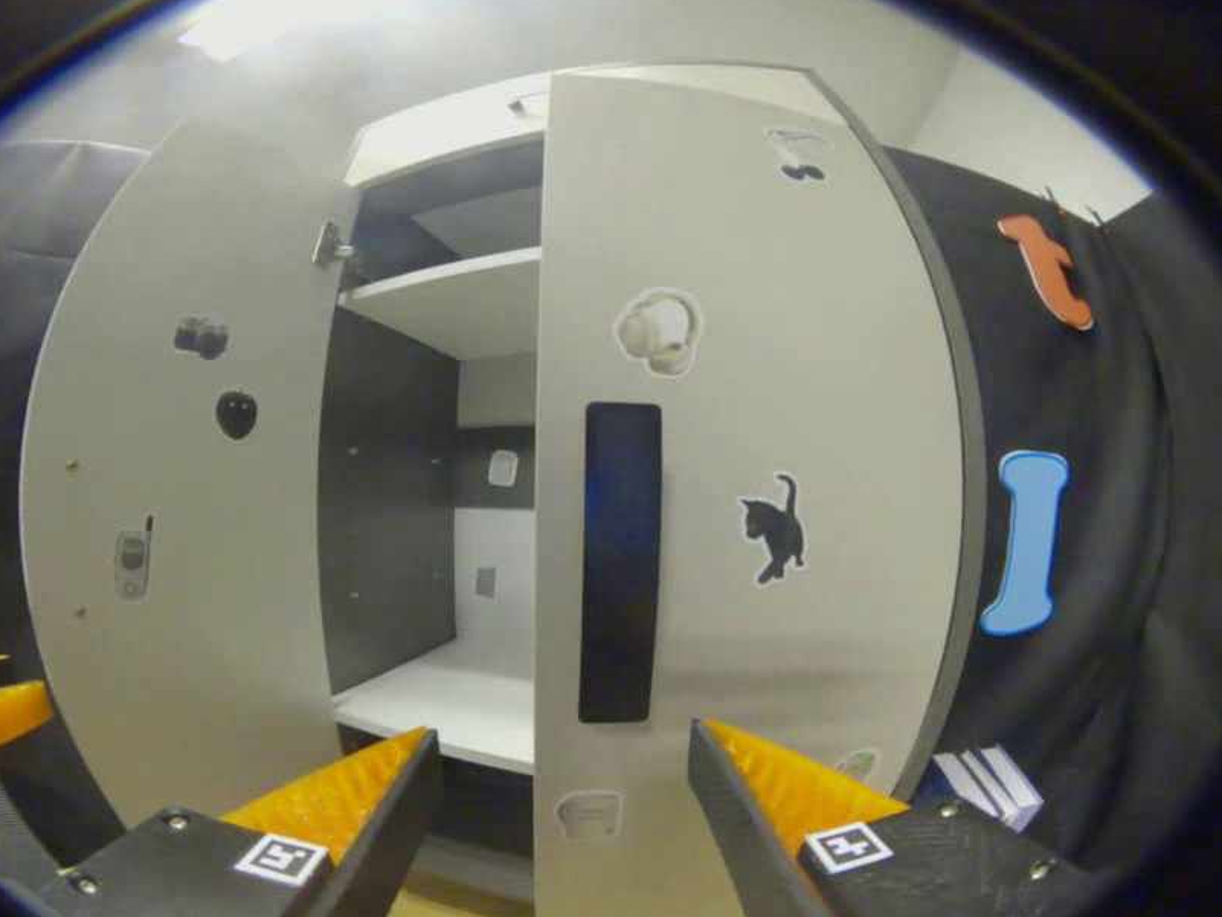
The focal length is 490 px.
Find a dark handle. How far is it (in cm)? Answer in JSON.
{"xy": [621, 562], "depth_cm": 23.2}
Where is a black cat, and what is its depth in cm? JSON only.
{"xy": [774, 528], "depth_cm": 23.0}
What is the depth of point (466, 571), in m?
0.630
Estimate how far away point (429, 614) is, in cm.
56.5
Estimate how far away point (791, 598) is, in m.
0.231
